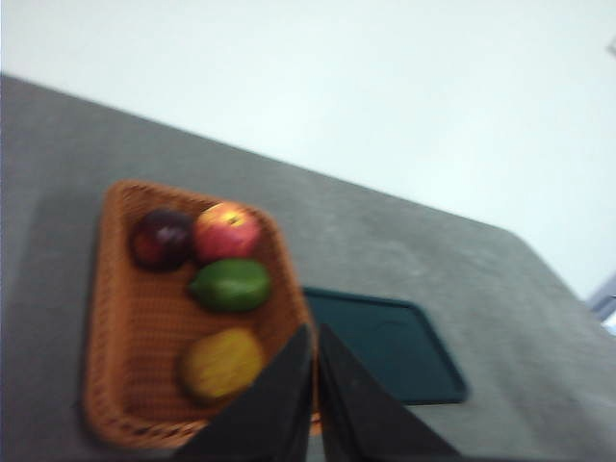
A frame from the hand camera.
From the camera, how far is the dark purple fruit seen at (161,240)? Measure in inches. 17 in, roughly.
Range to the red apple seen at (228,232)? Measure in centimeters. Roughly 47 cm from the viewpoint.
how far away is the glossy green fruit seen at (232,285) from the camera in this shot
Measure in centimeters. 43 cm, roughly.
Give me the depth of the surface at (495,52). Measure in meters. Close to 0.84 m.
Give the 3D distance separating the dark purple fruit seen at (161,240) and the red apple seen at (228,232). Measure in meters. roughly 0.07 m
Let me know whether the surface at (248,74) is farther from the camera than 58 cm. Yep.
